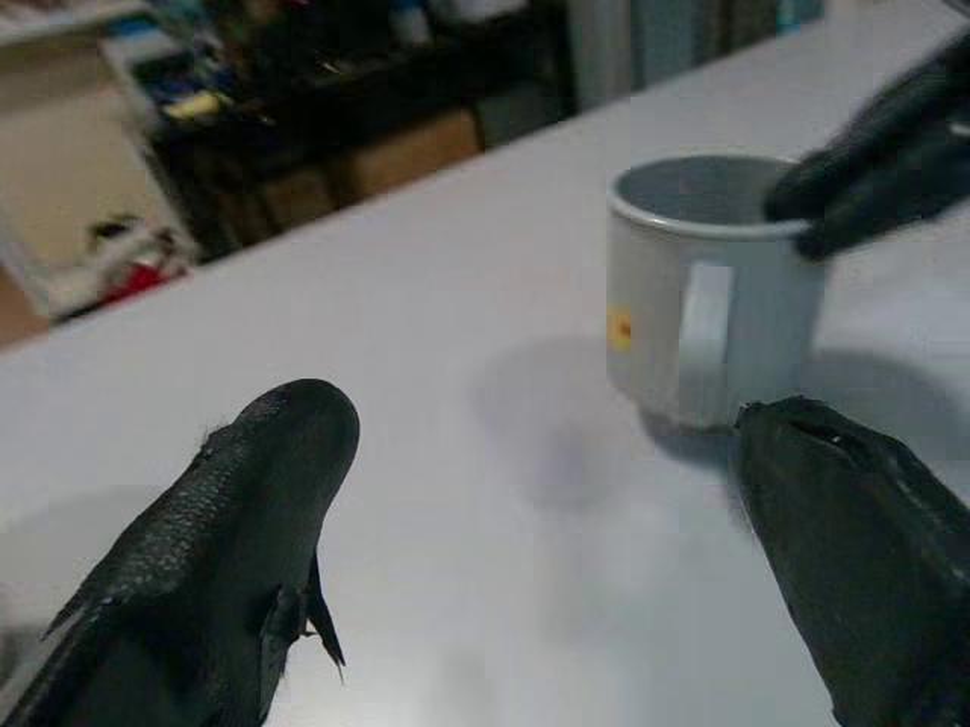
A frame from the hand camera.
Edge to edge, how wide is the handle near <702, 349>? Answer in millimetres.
About 14 millimetres
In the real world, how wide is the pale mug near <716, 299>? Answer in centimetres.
About 7.0 centimetres
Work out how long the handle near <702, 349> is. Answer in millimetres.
About 55 millimetres
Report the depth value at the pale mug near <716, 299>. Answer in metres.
About 0.191 metres
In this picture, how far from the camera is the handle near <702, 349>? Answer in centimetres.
About 19.0 centimetres
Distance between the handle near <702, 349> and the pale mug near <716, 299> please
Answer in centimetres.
About 1.6 centimetres
